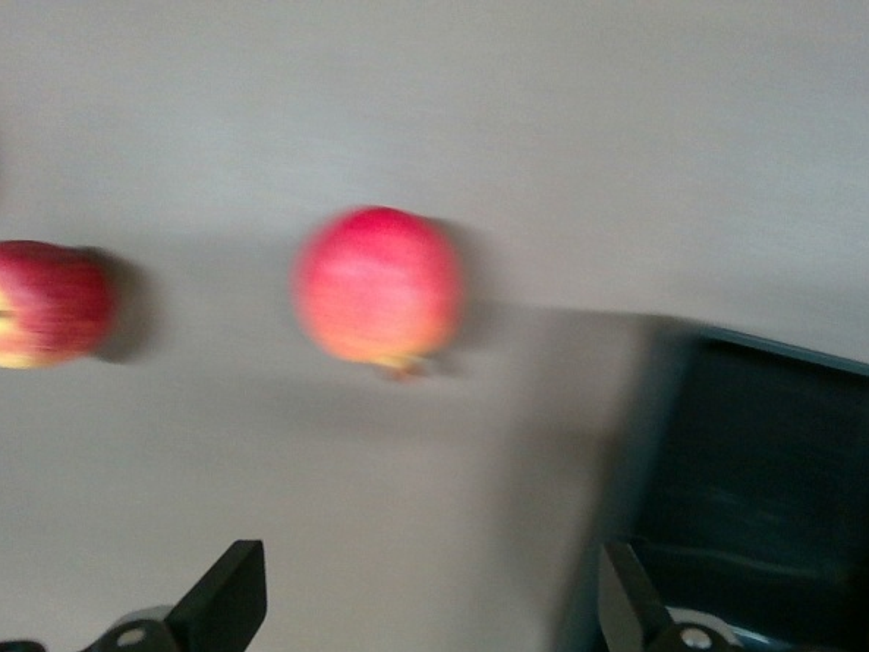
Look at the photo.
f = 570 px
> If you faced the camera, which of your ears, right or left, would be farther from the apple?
Left.
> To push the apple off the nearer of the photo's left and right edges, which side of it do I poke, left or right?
Right.
